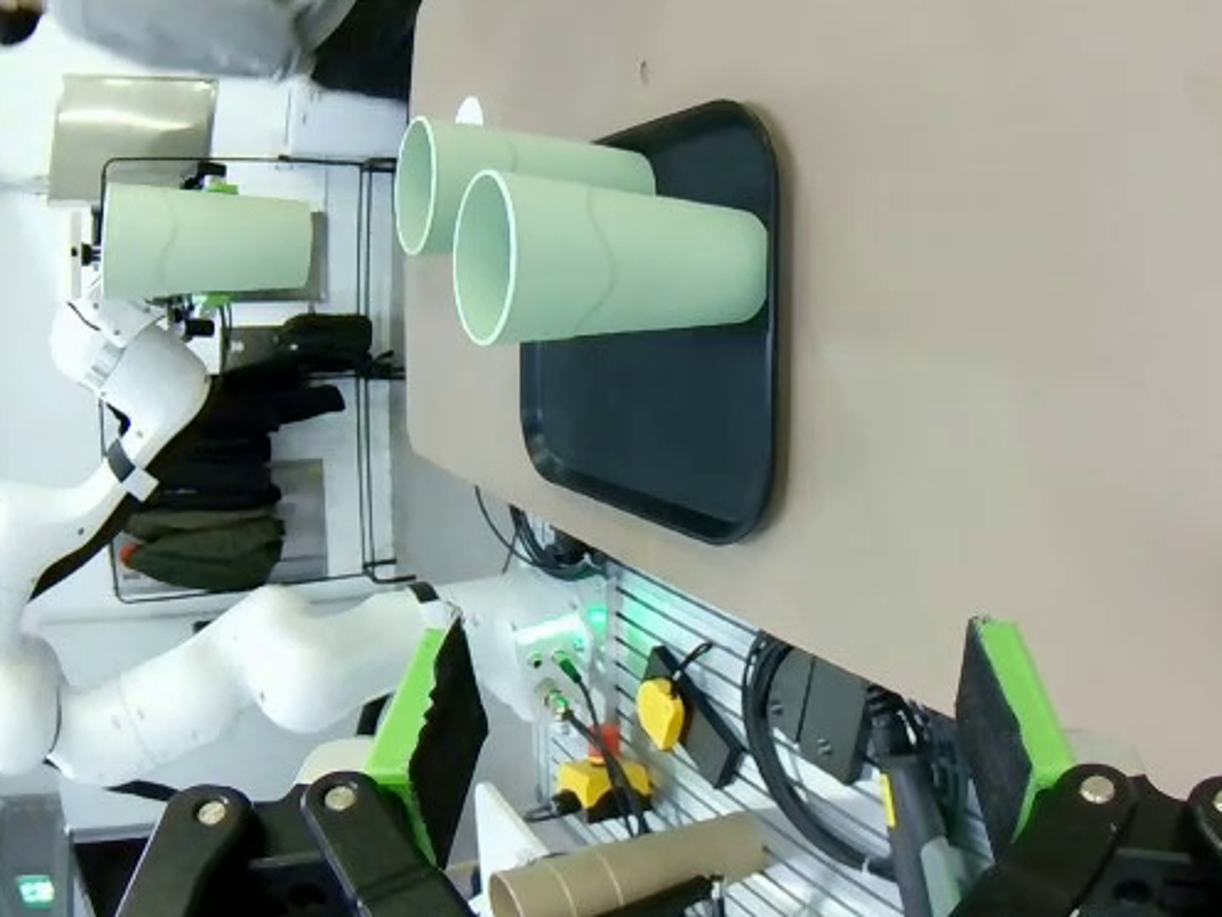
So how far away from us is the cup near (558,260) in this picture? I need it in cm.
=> 40.7 centimeters.
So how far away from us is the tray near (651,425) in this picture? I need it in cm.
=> 61.2 centimeters.
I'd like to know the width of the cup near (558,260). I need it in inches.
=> 2.8 inches.
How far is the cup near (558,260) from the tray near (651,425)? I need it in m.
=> 0.223 meters.
